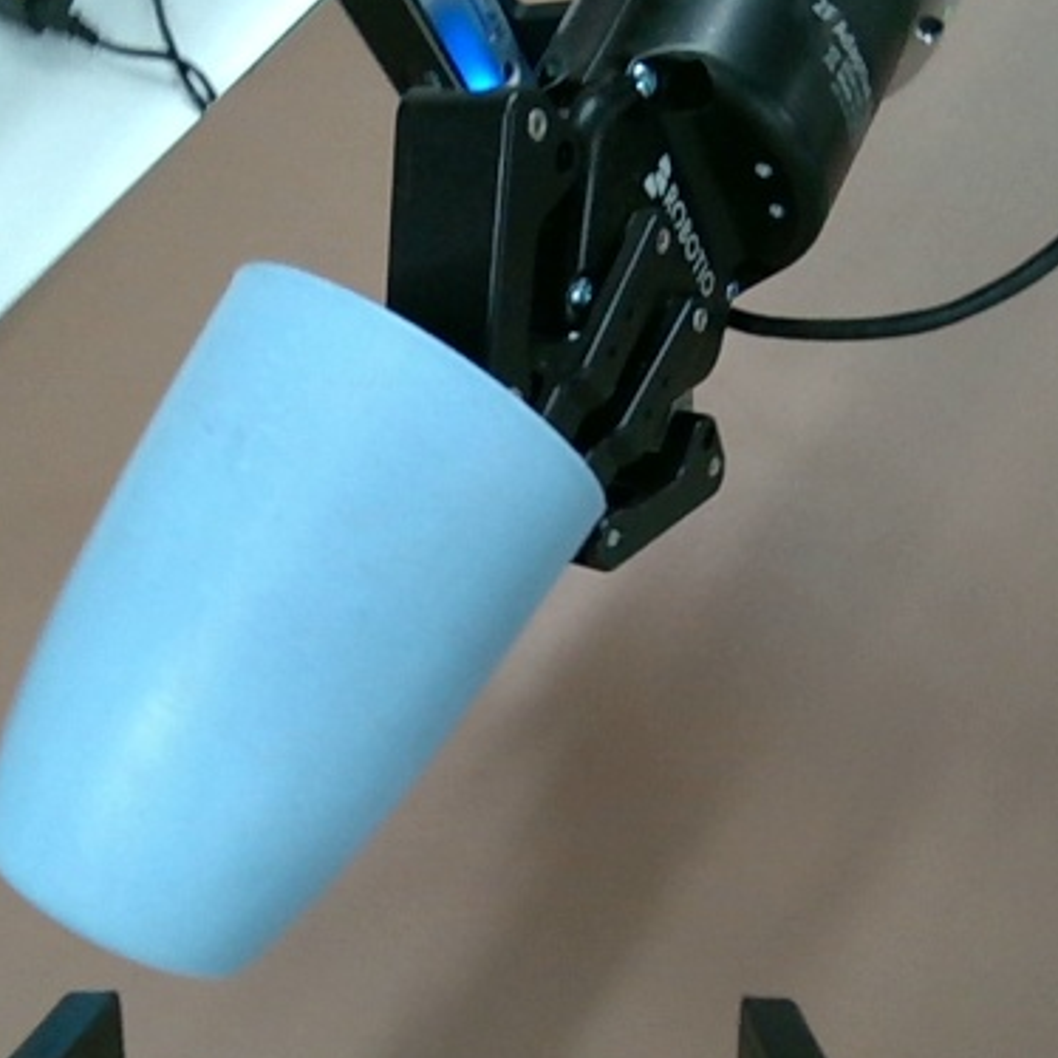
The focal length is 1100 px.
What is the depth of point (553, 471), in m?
0.18
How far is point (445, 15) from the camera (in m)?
0.26
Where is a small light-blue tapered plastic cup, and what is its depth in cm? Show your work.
Pixel: (340, 519)
Edge pixels: (86, 934), (447, 349)
Size in pixels = sqrt((447 - 86)^2 + (934 - 349)^2) = 687 px
True size ≈ 10.9 cm
Distance from the camera = focal length * true size / size in pixels = 1100 * 10.9 / 687 = 17.5 cm
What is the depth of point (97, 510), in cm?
65.5
